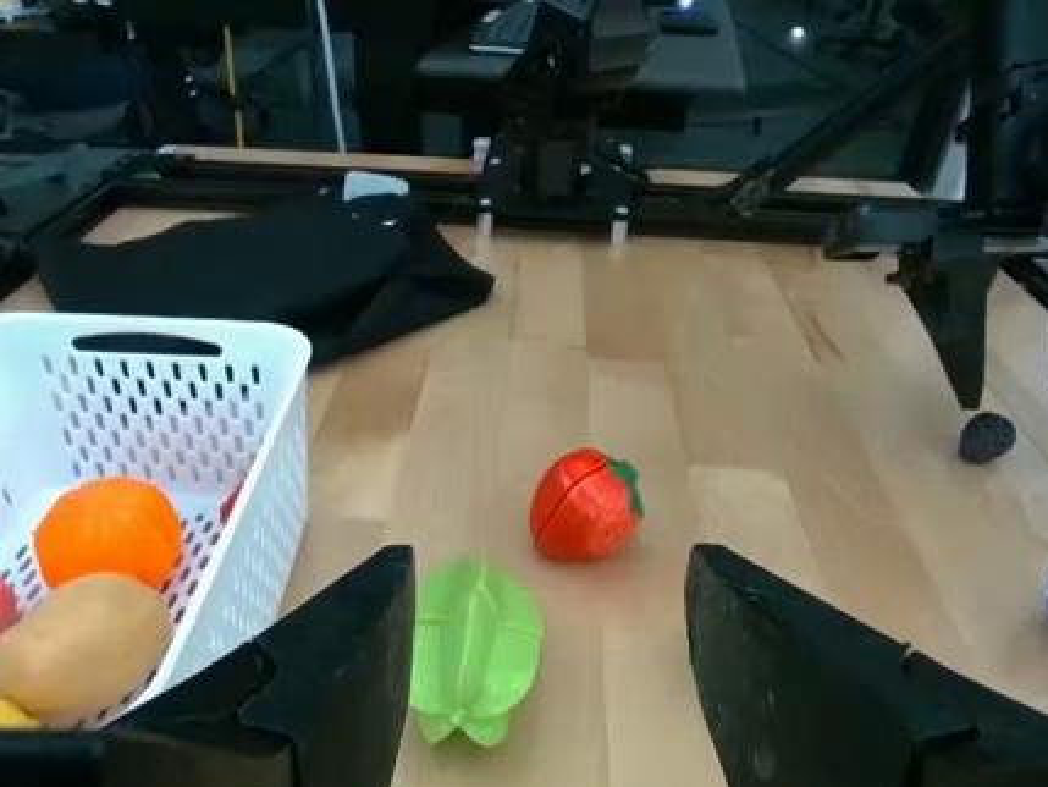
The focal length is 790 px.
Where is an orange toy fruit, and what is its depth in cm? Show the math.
Pixel: (108, 534)
Edges: (35, 532), (181, 532)
Size in pixels = 181 - 35 = 146 px
Actual size ≈ 5.2 cm
Depth = focal length * actual size / size in pixels = 790 * 5.2 / 146 = 28.1 cm
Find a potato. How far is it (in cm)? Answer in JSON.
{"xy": [74, 656], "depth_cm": 24.1}
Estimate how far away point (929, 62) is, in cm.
56.3
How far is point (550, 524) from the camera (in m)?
0.325
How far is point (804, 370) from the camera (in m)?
0.476
